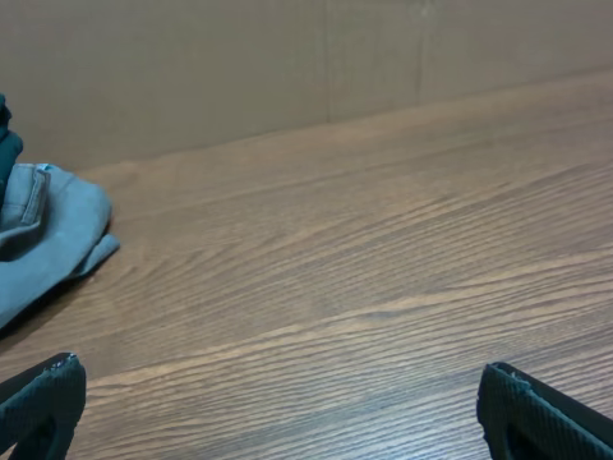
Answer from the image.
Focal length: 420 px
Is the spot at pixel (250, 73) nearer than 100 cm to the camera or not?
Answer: Yes.
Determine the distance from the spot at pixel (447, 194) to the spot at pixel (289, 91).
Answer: Estimated: 27.3 cm.
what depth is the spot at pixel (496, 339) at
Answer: 29.5 cm.
